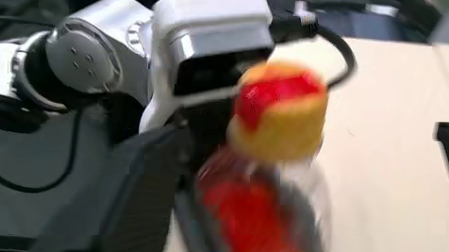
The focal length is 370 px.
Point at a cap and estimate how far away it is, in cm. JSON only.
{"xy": [277, 109], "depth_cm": 11.2}
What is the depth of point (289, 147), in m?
0.118
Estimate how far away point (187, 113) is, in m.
0.170
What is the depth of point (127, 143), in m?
0.081
